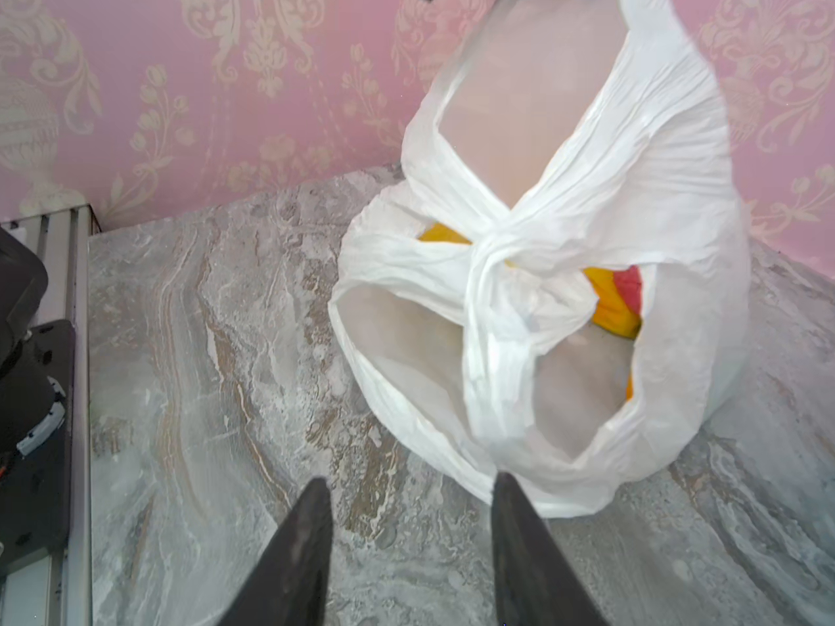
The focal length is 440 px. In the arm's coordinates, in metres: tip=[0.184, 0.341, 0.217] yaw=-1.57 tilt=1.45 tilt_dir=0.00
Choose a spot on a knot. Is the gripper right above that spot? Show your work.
Knot: pixel (492, 266)
Spot straight below the gripper: below the image
Error right in the image ≈ 0.035 m
Error up in the image ≈ 0.100 m
Image right, in the arm's axes = (cos(yaw), sin(yaw)) = (cos(-1.57), sin(-1.57)) = (0.001, -1.000)
Image up, in the arm's axes = (-sin(yaw), cos(yaw)) = (1.000, 0.001)
Move = error right × image right + error up × image up = 0.035 × (0.001, -1.000) + 0.100 × (1.000, 0.001) = (0.100, -0.035) m
New position = tip + move = (0.184, 0.341) + (0.100, -0.035) = (0.284, 0.306) m
Distance to move = √(0.100² + (-0.035)²) = 0.106 m
Lined up (within 0.02 m)? 0.106 ≥ 0.02, so no
